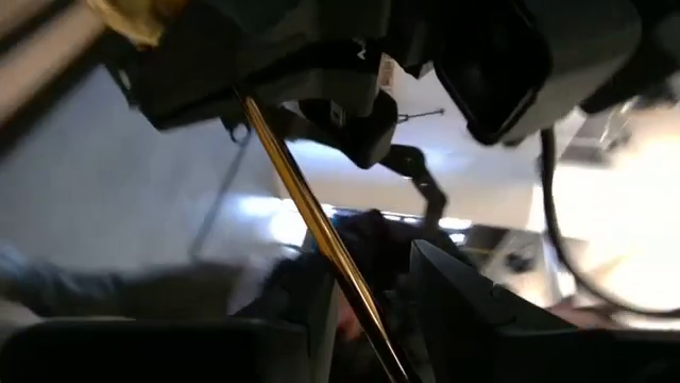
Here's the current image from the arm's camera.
- Depth to the spot at <438, 278>, please.
a) 8.1 cm b) 1.8 cm c) 3.8 cm
- a
- How far away from the viewer does the spot at <643, 352> sit?
a) 3.5 cm b) 1.8 cm c) 6.6 cm d) 1.0 cm
- a
- What's the camera's distance to the spot at <308, 273>?
a) 11.6 cm b) 25.3 cm c) 7.9 cm d) 17.2 cm
- c
- Need the closer of the spot at <559, 337> and the spot at <279, 84> to the camera.
a) the spot at <559, 337> b) the spot at <279, 84>
- a
- is the spot at <271, 302> nearer to camera compared to the spot at <197, 55>
a) No b) Yes
- b
